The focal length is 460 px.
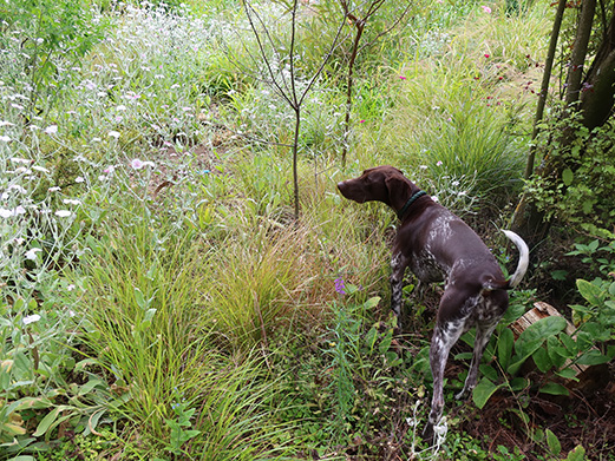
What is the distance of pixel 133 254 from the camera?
2.90 meters

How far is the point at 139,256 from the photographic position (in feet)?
9.22

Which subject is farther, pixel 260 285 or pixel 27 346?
pixel 260 285

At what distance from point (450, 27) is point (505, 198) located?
4.77 metres

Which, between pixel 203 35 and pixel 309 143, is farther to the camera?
pixel 203 35

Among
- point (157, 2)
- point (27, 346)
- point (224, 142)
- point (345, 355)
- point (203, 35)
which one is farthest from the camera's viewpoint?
point (157, 2)

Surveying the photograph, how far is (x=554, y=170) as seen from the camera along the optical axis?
9.76ft

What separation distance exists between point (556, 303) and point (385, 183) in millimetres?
1559

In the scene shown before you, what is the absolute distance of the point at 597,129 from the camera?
2.55 meters

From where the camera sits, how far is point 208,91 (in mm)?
6178

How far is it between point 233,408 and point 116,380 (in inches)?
23.6

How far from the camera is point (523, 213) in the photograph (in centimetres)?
329

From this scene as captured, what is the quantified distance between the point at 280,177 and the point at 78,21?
1.87 meters

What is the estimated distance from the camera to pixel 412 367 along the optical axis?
2532mm

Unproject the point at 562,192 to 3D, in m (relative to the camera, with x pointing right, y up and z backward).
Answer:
(1.72, 0.25, -3.09)

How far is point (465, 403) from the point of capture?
8.04 feet

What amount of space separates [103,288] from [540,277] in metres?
2.82

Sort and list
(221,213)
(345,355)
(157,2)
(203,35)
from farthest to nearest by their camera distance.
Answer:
(157,2) > (203,35) > (221,213) > (345,355)

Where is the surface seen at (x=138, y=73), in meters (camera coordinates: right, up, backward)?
(-2.05, 1.90, -5.69)

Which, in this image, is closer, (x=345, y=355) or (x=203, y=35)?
(x=345, y=355)

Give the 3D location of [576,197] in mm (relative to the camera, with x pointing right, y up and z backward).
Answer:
(1595, 196, -2710)

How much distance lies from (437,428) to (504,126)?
3.02 metres

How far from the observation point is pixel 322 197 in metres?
3.83
